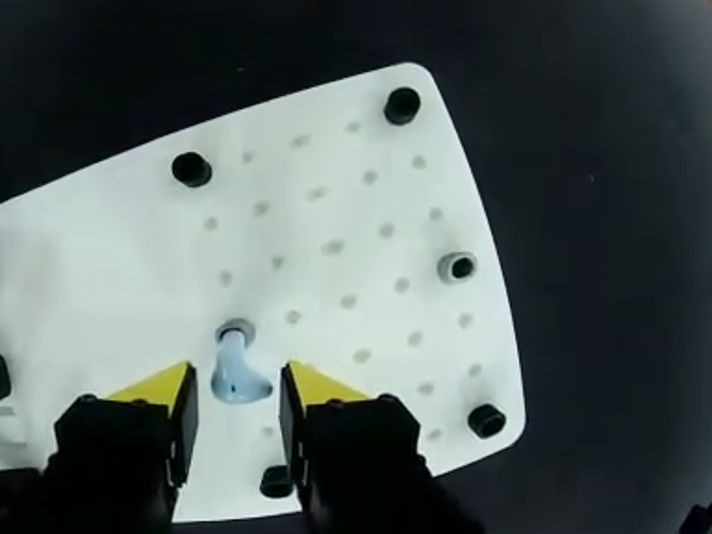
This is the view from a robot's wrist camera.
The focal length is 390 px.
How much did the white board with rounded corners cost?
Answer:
The photo doesn't show a price, so I can't tell.
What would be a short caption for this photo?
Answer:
Robot gripper above a dotted white board
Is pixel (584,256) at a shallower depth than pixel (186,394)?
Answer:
no
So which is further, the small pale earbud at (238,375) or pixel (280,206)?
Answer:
pixel (280,206)
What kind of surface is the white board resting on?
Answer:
A dark, nearly black surface
